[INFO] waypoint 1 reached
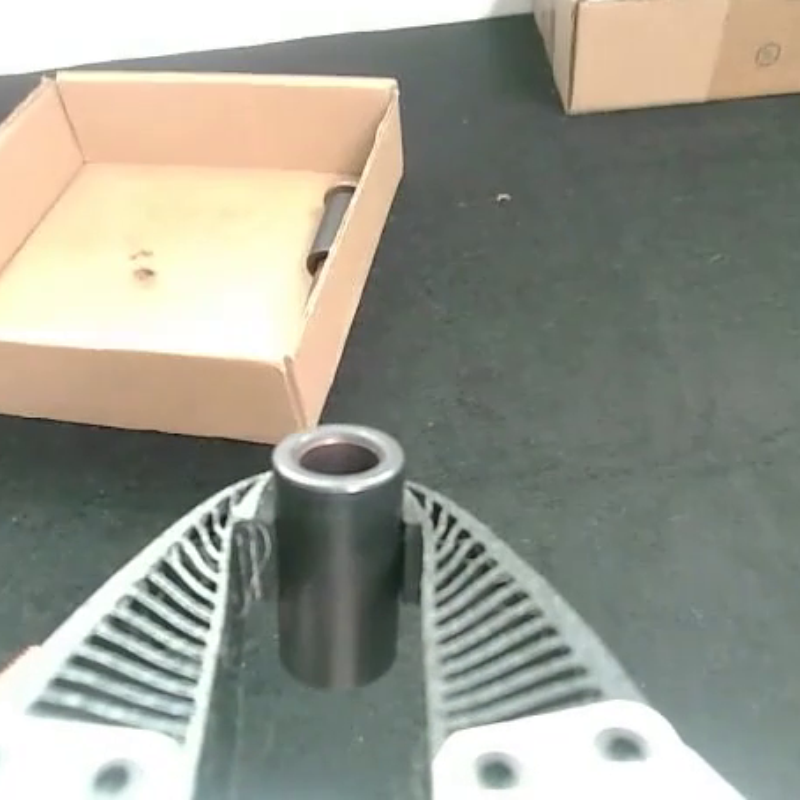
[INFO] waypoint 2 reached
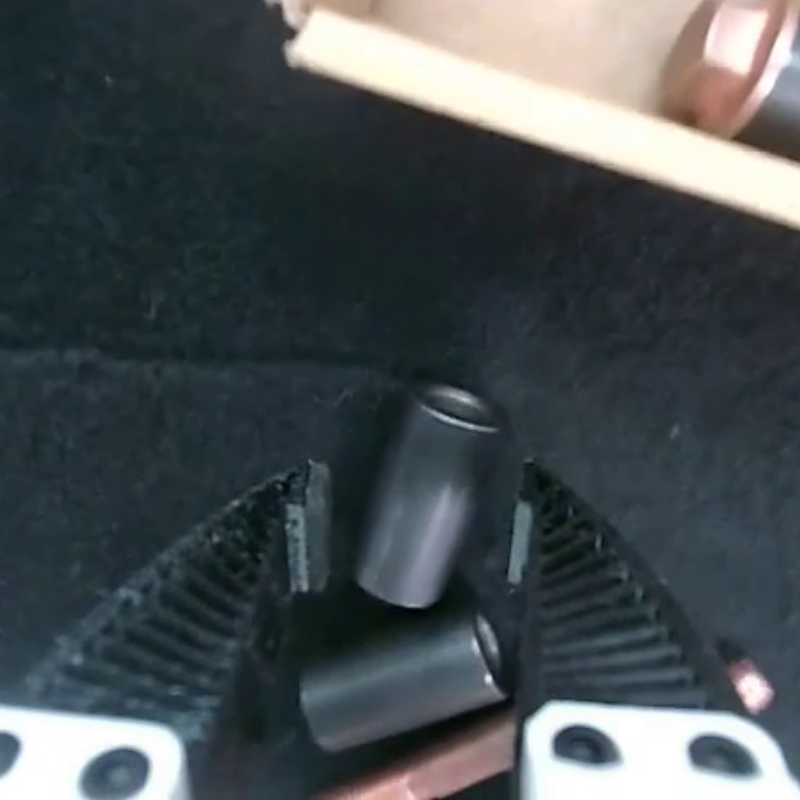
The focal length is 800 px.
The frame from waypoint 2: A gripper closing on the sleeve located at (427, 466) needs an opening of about 18 millimetres.
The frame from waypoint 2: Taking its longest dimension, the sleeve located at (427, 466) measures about 38 millimetres.
